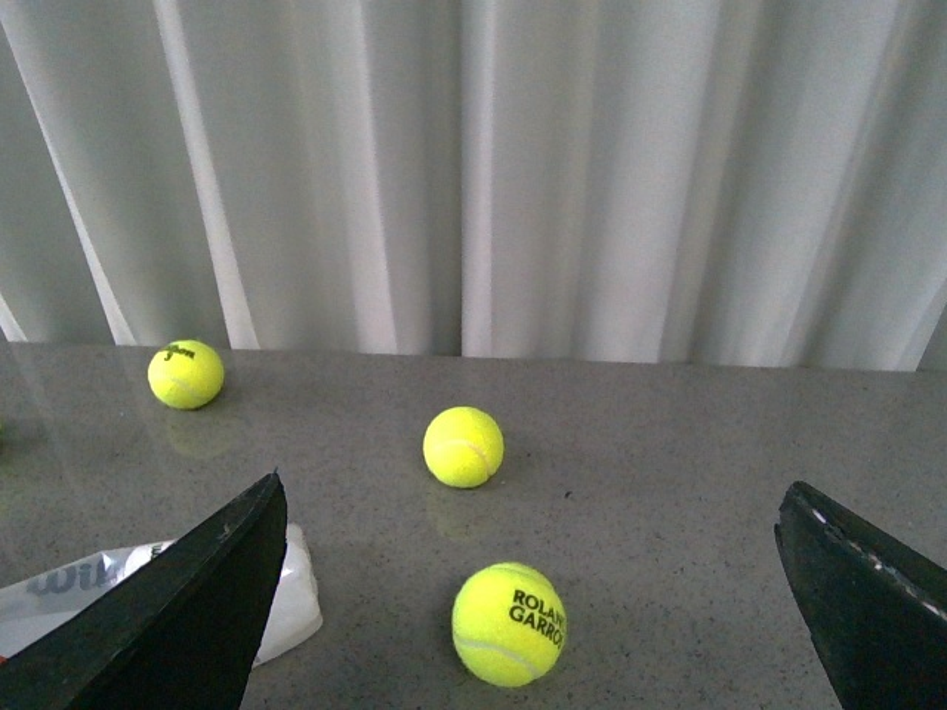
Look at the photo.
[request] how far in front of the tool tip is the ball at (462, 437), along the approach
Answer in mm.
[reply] The ball at (462, 437): 302 mm.
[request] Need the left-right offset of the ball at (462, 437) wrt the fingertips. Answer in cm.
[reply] Maybe 1.8 cm to the left.
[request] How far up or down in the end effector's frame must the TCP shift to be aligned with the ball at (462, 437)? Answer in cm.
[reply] Go 21.8 cm down.
